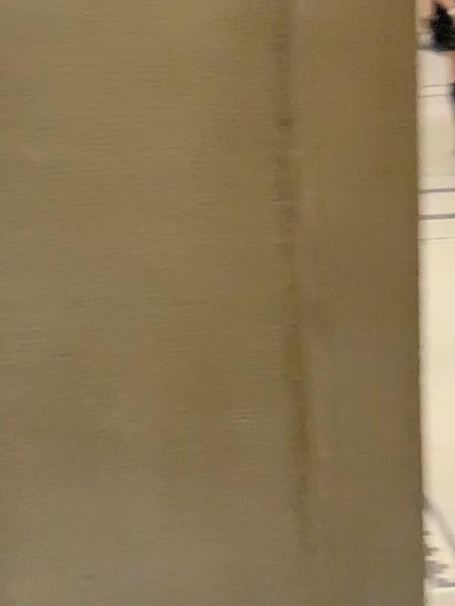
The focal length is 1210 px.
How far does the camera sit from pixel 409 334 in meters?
1.68

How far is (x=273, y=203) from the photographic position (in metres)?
1.39

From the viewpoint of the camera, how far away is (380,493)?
5.69 ft

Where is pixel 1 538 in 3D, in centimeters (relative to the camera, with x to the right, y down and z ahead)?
(-27, 28, 147)

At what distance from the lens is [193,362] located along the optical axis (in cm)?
143

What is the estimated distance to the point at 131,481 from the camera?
1.47m

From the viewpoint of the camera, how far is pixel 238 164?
1.37 m

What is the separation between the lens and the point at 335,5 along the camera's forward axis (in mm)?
1528

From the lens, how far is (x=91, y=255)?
4.53 feet

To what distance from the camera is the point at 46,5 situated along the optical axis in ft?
4.23
